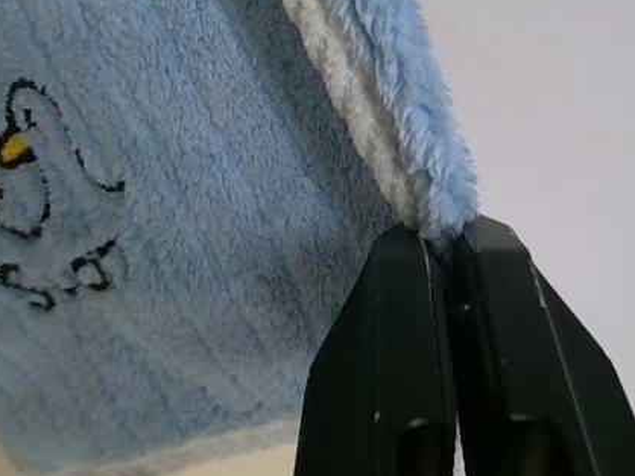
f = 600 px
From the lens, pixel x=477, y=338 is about 2.7 inches away.
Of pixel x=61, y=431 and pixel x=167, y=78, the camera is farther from pixel x=61, y=431.
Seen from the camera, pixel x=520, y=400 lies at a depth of 2.4 inches.
